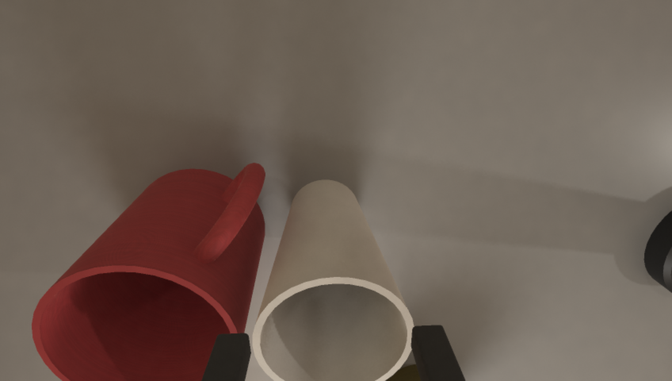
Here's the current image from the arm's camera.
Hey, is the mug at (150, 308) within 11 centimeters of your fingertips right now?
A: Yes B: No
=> B: No
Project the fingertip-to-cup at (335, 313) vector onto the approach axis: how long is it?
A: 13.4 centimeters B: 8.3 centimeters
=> B: 8.3 centimeters
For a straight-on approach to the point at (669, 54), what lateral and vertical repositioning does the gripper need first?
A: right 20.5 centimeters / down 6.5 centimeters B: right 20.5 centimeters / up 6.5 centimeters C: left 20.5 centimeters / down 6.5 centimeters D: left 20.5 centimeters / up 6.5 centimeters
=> B: right 20.5 centimeters / up 6.5 centimeters
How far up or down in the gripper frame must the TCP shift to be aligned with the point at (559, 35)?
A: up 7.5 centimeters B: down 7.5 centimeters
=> A: up 7.5 centimeters
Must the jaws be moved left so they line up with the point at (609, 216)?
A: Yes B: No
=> B: No
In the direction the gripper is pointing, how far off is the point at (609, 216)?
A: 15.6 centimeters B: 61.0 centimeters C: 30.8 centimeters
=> A: 15.6 centimeters
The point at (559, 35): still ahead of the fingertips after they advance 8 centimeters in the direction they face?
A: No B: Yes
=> B: Yes
